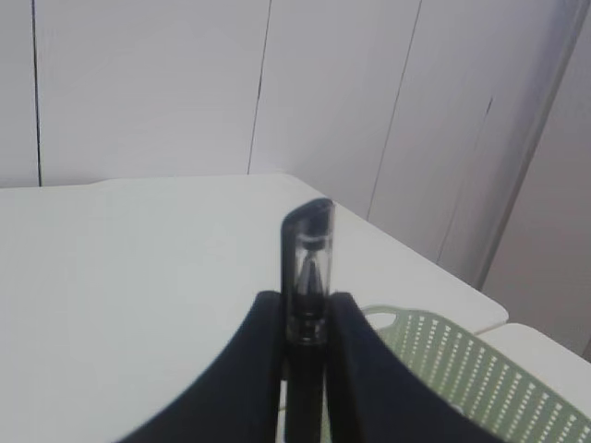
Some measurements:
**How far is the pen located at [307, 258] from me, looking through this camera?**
10 cm

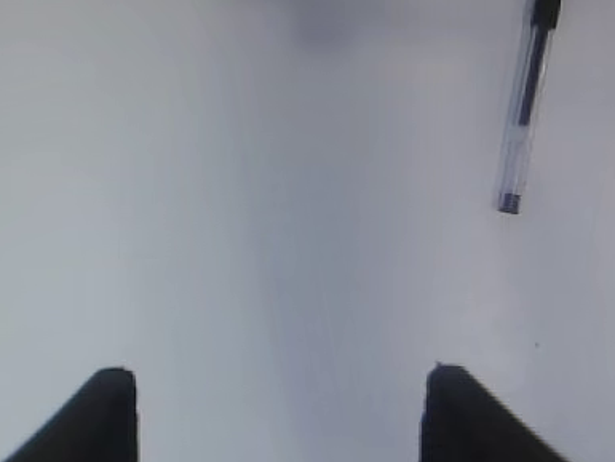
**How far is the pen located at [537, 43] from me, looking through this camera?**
36 cm

